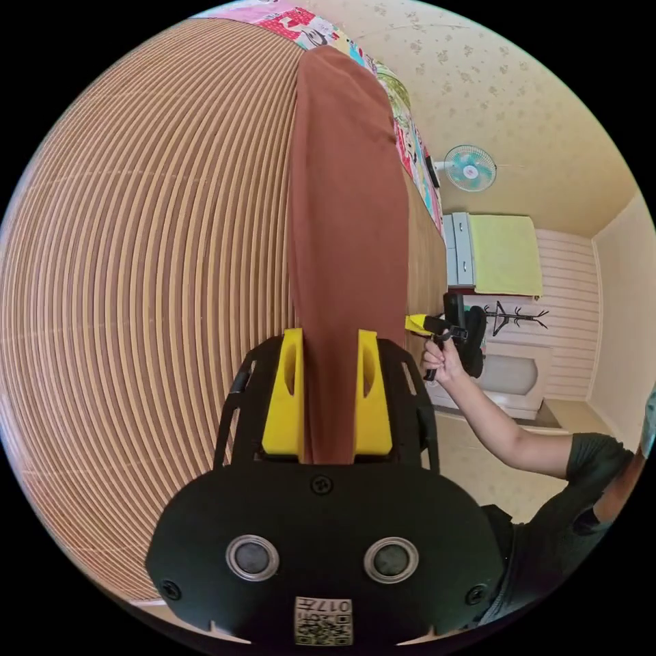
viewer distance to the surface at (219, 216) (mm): 86
